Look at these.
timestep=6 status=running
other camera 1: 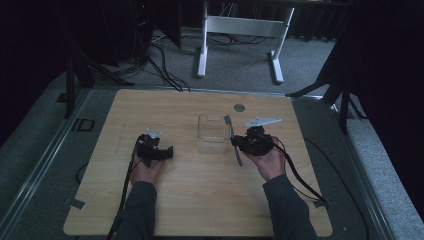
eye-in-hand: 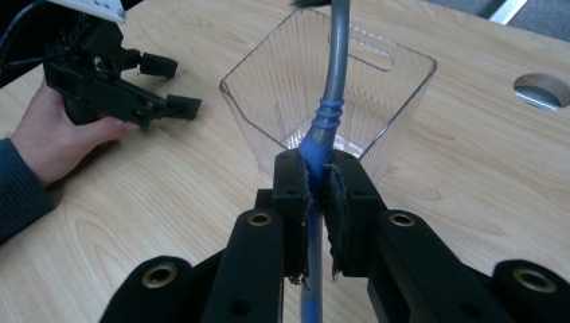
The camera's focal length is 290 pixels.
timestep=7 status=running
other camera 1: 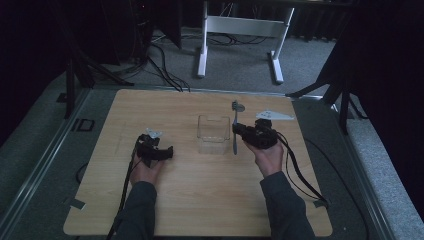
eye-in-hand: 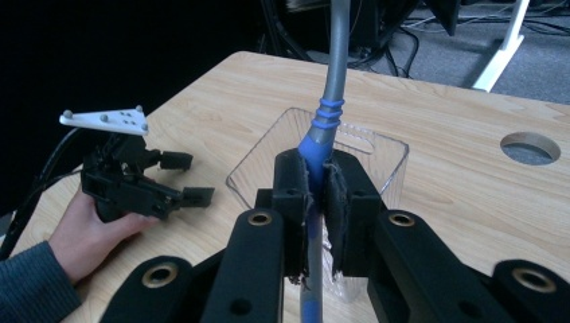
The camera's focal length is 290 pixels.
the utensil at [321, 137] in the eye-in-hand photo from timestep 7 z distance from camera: 9.4cm
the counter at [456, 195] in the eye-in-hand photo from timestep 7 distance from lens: 28.9cm
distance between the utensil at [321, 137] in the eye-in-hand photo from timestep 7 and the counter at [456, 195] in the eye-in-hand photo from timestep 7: 25.4cm
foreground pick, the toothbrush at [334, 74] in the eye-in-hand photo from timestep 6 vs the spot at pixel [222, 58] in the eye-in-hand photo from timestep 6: The toothbrush at [334, 74] in the eye-in-hand photo from timestep 6
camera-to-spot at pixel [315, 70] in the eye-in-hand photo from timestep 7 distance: 51.8cm
